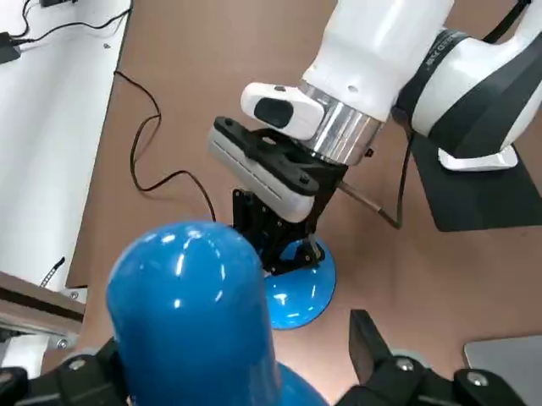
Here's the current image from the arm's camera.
closer one? the spot at (x=471, y=194) / the spot at (x=305, y=95) -> spot at (x=305, y=95)
At what distance from the camera does the spot at (x=492, y=179) appear? Give it in cm. Just the number. -> 48.7
Going by depth from the camera, is the spot at (x=66, y=186) the nearer one relative to the spot at (x=179, y=46)? -> yes
In this image, is the spot at (x=30, y=200) over 34 cm away from the camera? -> yes
Tell me the distance between the camera and the spot at (x=165, y=187). Give it in cm. Just the number. -> 51.6
Straight-line distance, the spot at (x=66, y=186) to the spot at (x=179, y=46)? Give it in cm. Just the number. -> 36.5
